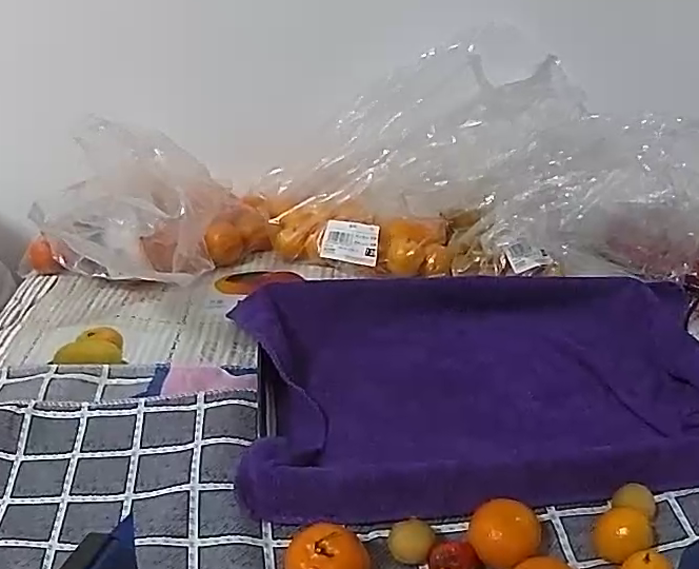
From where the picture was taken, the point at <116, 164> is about 46.8 cm away.
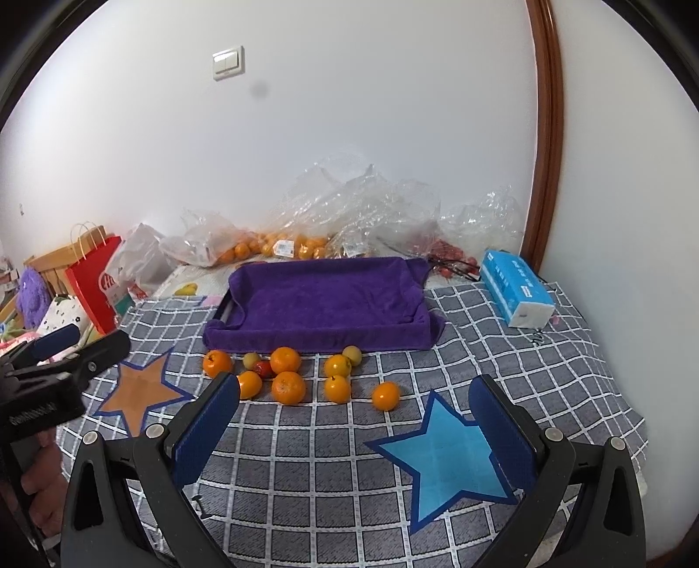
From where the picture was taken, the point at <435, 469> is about 22.8 cm away.
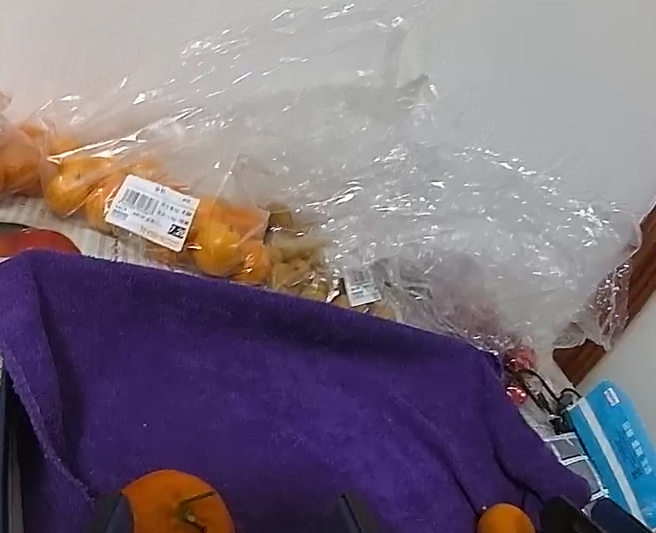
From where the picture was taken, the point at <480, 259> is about 37.0 cm away.
